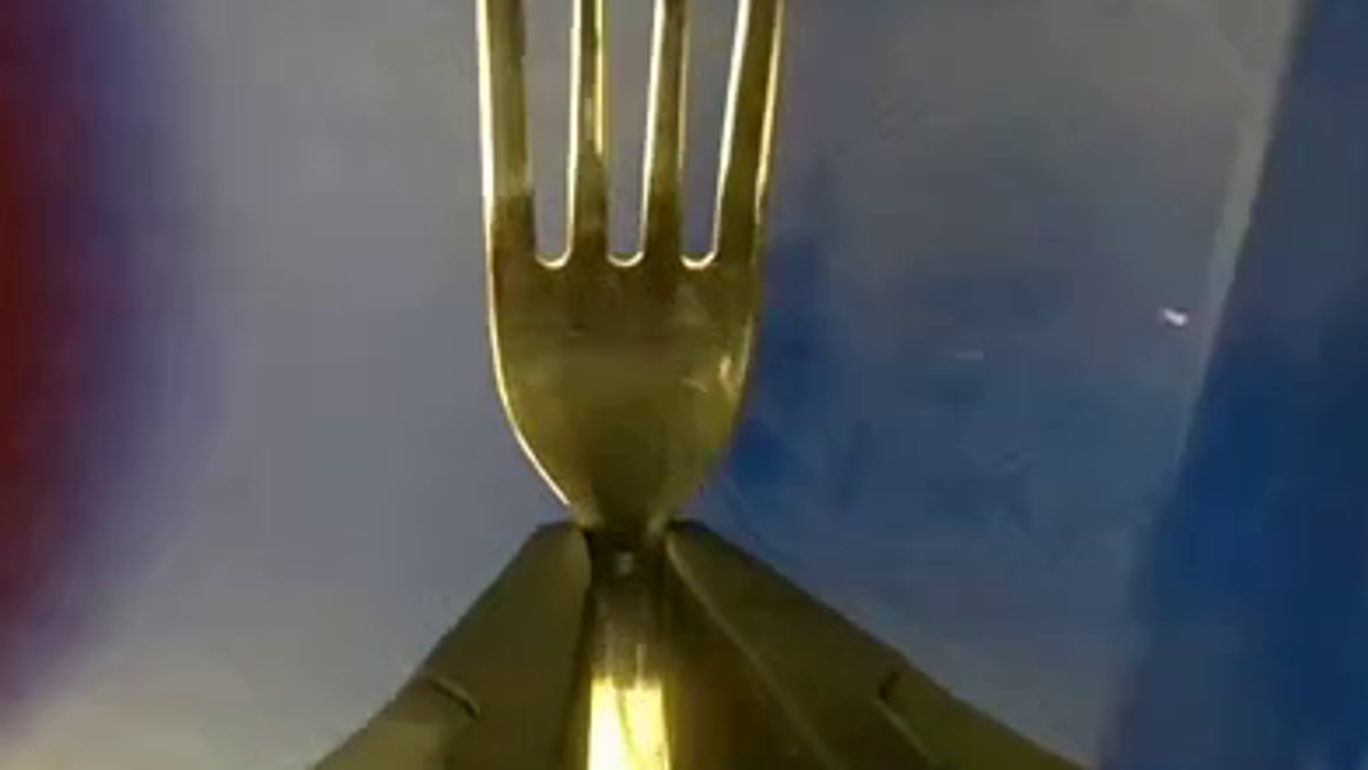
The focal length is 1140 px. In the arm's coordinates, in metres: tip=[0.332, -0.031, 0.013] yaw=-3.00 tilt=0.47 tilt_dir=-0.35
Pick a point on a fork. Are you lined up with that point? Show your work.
Fork: pixel (617, 327)
Going straight down, the gripper lands at: (712, 518)
Error right in the image ≈ -0.002 m
Error up in the image ≈ 0.024 m
Image right, in the arm's axes = (cos(yaw), sin(yaw)) = (cos(-3.00), sin(-3.00)) = (-0.990, -0.141)
Image up, in the arm's axes = (-sin(yaw), cos(yaw)) = (0.141, -0.990)
Move = error right × image right + error up × image up = -0.002 × (-0.990, -0.141) + 0.024 × (0.141, -0.990) = (0.005, -0.023) m
New position = tip + move = (0.332, -0.031) + (0.005, -0.023) = (0.337, -0.054) m
Distance to move = √(0.005² + (-0.023)²) = 0.024 m
Lined up (within 0.02 m)? 0.024 ≥ 0.02, so no
